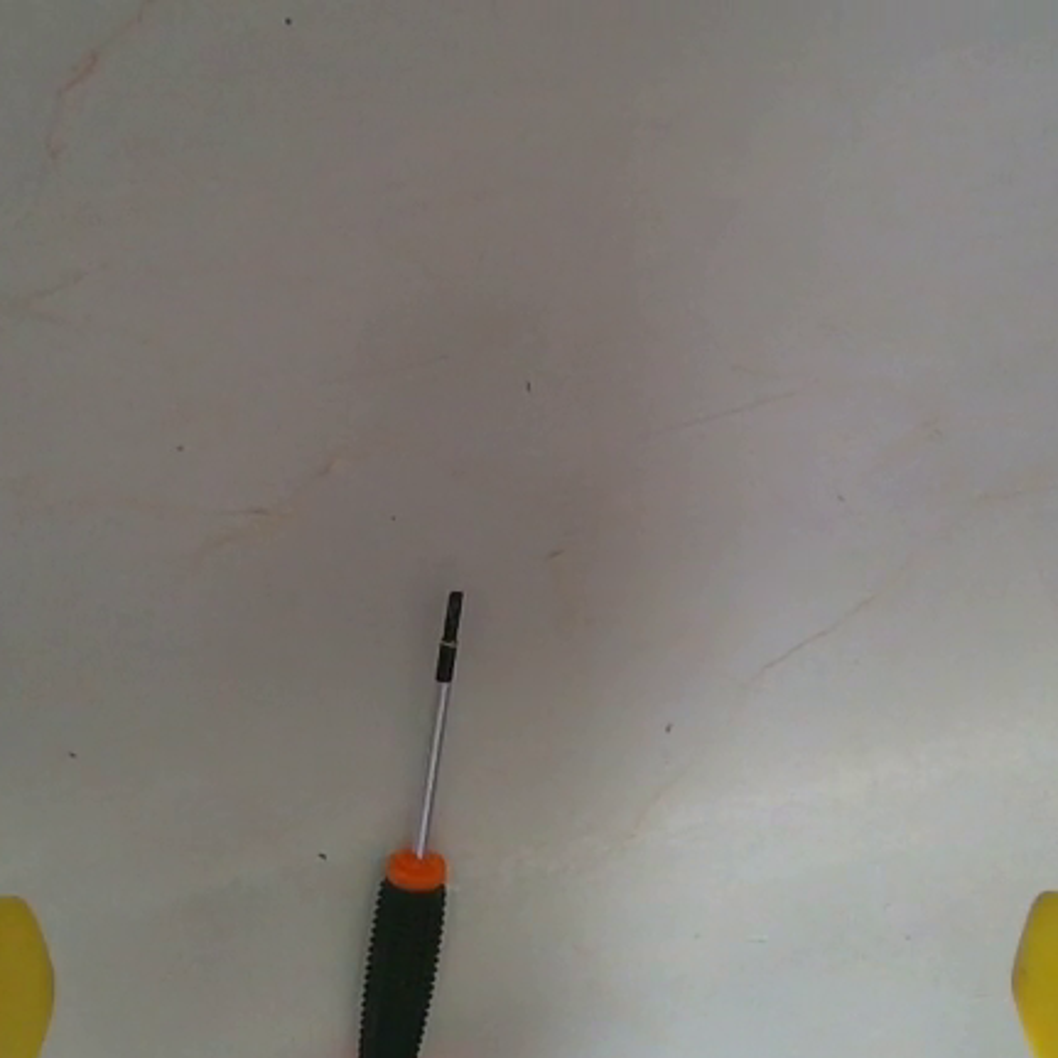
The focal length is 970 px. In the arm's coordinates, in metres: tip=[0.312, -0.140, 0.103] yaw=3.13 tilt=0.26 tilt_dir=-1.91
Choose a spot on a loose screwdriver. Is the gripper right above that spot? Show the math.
Loose screwdriver: pixel (403, 961)
Spot straight below the gripper: (488, 690)
Error right in the picture ≈ -0.017 m
Error up in the picture ≈ -0.048 m
Picture right, in the arm's axes = (cos(yaw), sin(yaw)) = (cos(3.13), sin(3.13)) = (-1.000, 0.012)
Picture up, in the arm's axes = (-sin(yaw), cos(yaw)) = (-0.012, -1.000)
Move = error right × picture right + error up × picture up = -0.017 × (-1.000, 0.012) + (-0.048) × (-0.012, -1.000) = (0.018, 0.048) m
Target = tip + move = (0.312, -0.140) + (0.018, 0.048) = (0.330, -0.092) m
Length of the move = √(0.018² + 0.048²) = 0.051 m
Lined up (within 0.02 m)? 0.051 ≥ 0.02, so no
